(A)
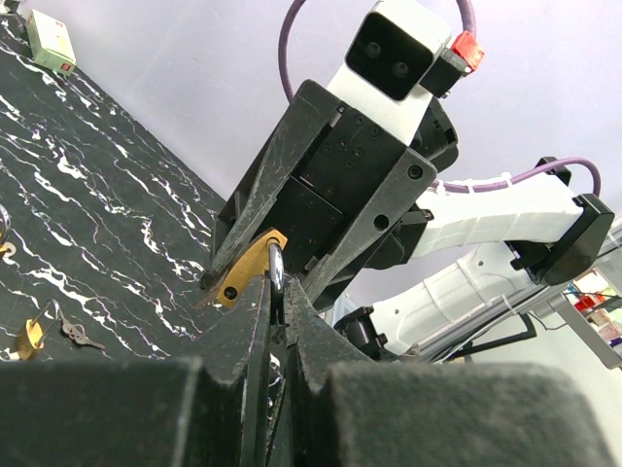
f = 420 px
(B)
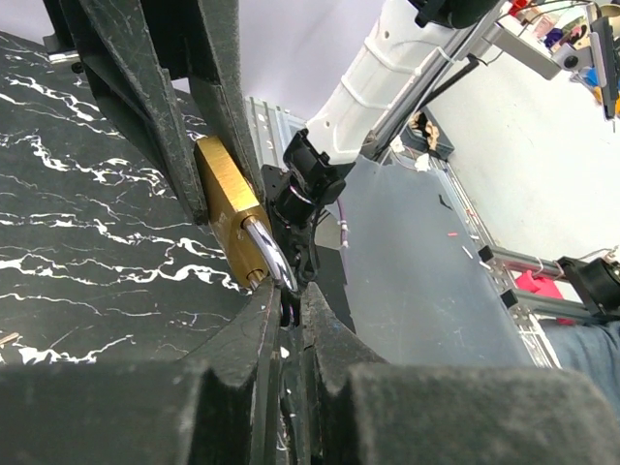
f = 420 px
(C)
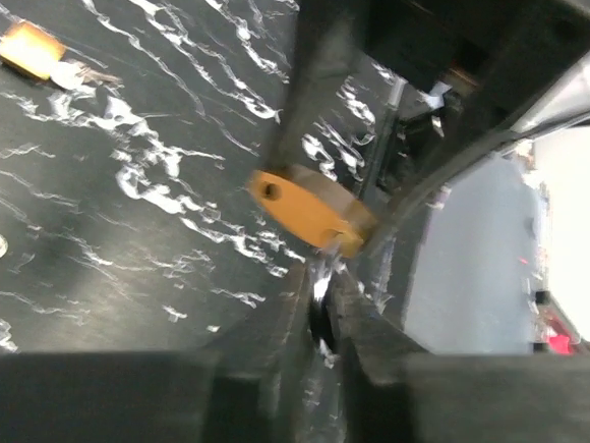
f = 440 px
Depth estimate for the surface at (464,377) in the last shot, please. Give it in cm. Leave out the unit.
3.2
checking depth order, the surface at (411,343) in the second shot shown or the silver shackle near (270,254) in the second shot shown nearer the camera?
silver shackle near (270,254) in the second shot shown
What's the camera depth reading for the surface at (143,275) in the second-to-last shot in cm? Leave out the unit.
46.1
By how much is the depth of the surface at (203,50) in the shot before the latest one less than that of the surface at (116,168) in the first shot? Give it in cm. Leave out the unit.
47.5
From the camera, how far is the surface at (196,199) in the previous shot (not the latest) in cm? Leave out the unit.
15.2
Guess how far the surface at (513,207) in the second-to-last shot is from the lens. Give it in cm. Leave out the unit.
253.8
